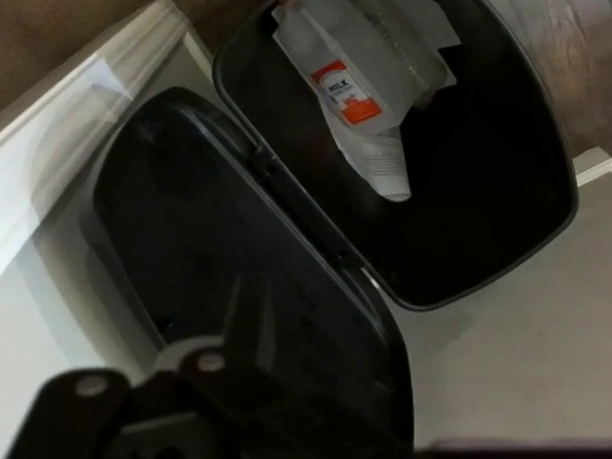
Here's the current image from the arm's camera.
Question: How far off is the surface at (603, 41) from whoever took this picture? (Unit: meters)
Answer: About 1.222 m

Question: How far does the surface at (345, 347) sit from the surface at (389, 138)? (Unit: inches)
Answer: About 17.4 in

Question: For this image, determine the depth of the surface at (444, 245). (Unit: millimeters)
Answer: About 871 mm

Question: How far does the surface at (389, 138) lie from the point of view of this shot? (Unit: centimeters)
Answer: About 106.3 cm

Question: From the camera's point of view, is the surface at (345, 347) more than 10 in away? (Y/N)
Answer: Y

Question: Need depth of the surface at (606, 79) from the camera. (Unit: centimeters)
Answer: About 125.4 cm

